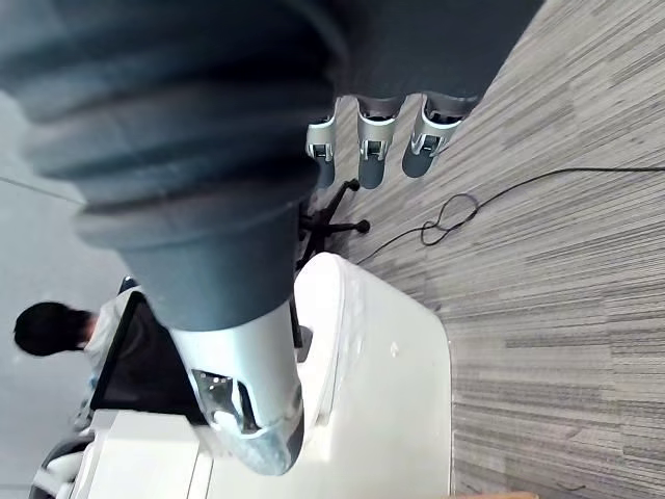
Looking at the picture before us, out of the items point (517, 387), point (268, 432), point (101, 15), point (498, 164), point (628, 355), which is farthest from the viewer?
point (498, 164)

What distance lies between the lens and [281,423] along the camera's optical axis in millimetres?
84

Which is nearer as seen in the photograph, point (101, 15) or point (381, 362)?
point (101, 15)

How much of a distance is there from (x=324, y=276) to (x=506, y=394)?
0.506 meters

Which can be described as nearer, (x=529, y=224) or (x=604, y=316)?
(x=604, y=316)

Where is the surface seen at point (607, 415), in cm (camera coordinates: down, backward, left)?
(27.7, -54.6, -50.2)

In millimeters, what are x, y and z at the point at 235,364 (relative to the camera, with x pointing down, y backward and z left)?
(22, -65, 19)

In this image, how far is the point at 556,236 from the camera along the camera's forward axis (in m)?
0.719

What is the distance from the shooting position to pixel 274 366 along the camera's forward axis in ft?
0.232

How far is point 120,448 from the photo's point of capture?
468mm

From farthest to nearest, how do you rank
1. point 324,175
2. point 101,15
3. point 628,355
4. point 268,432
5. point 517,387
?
point 517,387
point 628,355
point 324,175
point 268,432
point 101,15

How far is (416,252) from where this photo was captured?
1.141 metres

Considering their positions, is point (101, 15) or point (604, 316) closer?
point (101, 15)

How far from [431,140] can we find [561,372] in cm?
70.7

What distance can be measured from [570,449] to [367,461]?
0.386 meters

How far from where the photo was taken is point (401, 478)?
0.683 metres

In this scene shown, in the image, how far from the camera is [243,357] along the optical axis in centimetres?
6.4

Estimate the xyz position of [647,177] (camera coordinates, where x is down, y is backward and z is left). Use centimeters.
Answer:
(-16.0, -59.4, -62.5)

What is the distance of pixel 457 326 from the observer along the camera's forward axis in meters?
0.884

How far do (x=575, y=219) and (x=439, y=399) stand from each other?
53.1cm

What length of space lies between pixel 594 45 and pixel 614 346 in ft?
2.407

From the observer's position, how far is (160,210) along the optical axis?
46mm

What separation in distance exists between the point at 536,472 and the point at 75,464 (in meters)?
0.840
